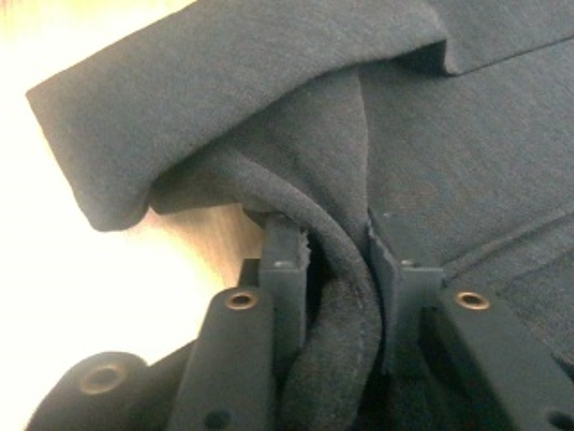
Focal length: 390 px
* **bright worktop pixel:** [34, 295]
